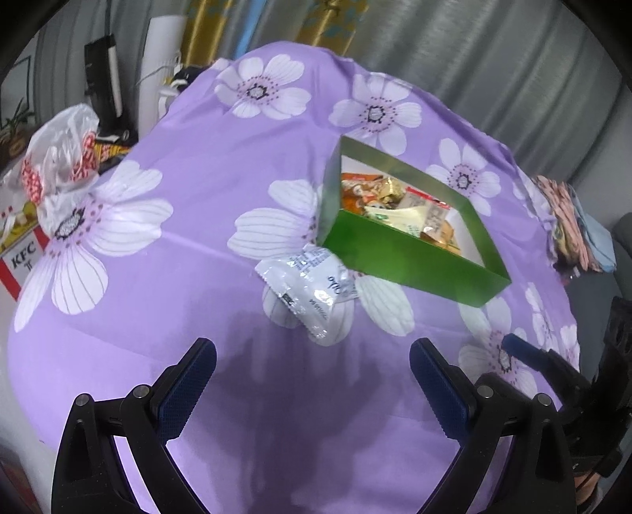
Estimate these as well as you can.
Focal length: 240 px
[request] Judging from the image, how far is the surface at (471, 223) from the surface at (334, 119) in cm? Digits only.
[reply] 39.4
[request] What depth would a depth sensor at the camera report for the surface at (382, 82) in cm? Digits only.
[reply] 44.5
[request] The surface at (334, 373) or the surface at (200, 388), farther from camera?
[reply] surface at (334, 373)
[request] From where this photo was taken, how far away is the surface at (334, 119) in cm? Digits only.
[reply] 51.0
